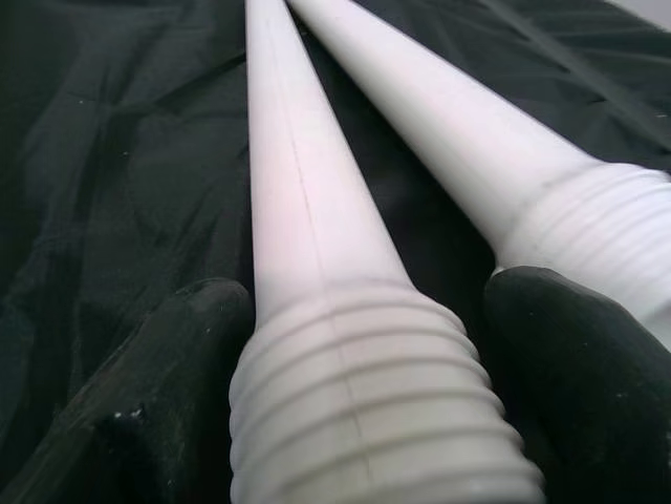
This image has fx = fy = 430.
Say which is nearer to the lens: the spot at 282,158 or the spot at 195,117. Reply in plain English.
The spot at 282,158, I think.
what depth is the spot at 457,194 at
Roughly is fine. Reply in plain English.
Approximately 13 cm.
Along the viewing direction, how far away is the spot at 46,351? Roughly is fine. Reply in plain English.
Its depth is about 10 cm.
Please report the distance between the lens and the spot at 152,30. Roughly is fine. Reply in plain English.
23 cm from the camera.
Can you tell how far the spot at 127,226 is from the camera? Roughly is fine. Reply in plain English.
Looks like 13 cm.
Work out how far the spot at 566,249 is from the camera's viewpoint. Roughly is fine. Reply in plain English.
Approximately 9 cm.
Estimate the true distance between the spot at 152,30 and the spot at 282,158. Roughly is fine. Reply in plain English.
Looks like 17 cm.
